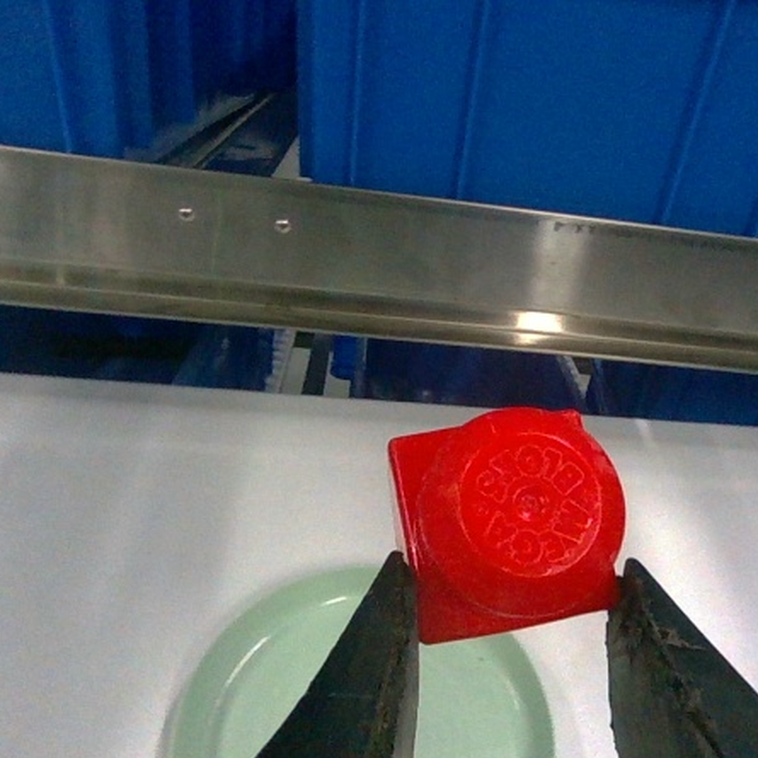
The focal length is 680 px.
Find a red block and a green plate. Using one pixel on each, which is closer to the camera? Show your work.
Red block: at (510, 525), depth: about 9.3 cm
Green plate: at (469, 728), depth: about 35.1 cm
Compare the depths: 9.3 < 35.1
Closer: red block
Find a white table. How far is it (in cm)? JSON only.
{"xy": [63, 511], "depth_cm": 42.2}
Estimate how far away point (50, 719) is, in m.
0.328
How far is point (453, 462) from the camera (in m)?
0.096
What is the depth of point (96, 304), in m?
0.442
